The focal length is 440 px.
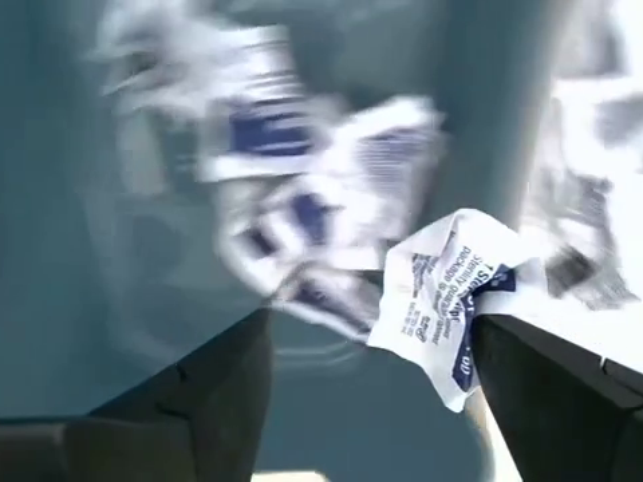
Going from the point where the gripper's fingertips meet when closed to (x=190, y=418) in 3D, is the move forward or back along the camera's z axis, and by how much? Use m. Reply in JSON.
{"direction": "back", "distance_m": 0.050}

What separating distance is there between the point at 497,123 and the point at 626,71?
0.150 ft

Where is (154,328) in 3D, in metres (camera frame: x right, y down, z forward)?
(-0.071, 0.038, 0.186)

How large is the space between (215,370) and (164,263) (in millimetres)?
111

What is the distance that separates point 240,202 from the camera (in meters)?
0.154

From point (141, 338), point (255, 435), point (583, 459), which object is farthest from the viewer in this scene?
point (141, 338)

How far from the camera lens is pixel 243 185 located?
151 mm

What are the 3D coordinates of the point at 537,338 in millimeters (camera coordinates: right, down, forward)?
(42, 19, 83)

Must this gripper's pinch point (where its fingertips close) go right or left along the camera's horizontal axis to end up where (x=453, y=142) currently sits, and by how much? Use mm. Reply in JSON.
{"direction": "right", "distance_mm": 35}

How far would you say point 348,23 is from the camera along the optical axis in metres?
0.139

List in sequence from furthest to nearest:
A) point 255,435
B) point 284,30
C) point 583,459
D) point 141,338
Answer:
point 141,338, point 284,30, point 255,435, point 583,459

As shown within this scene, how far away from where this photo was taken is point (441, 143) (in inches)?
6.02

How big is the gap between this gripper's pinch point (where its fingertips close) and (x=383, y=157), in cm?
6.5

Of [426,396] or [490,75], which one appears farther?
[426,396]

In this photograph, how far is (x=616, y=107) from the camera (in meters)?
0.148

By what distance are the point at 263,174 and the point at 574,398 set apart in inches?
4.39

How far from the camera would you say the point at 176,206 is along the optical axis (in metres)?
0.160

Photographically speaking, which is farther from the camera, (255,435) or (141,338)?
(141,338)

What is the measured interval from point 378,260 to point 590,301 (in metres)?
0.094

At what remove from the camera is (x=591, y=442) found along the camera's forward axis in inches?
2.45

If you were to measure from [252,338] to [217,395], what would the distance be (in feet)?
0.064

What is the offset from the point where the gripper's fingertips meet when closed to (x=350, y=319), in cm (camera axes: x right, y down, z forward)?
(0.0, 1.2, 6.7)

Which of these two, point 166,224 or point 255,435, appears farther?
point 166,224

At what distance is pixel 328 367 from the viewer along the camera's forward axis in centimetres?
19.2

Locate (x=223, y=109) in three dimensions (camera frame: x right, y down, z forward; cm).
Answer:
(-3.2, -4.3, 14.1)

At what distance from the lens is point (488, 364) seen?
9.4 centimetres

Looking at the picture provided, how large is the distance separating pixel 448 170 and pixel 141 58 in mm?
109
